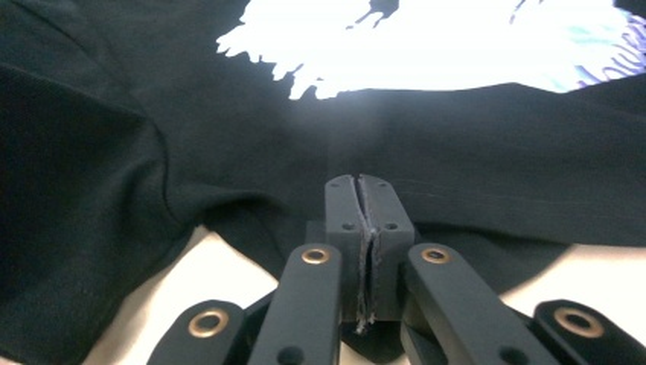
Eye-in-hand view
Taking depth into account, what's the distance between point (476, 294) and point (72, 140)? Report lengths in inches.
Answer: 5 in.
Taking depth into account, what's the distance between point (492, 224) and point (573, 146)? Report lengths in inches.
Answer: 2 in.
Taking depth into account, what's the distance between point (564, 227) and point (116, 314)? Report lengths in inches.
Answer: 5 in.
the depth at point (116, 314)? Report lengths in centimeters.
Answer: 9 cm.
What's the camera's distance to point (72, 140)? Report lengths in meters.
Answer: 0.11 m.
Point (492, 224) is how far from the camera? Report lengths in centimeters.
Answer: 10 cm.
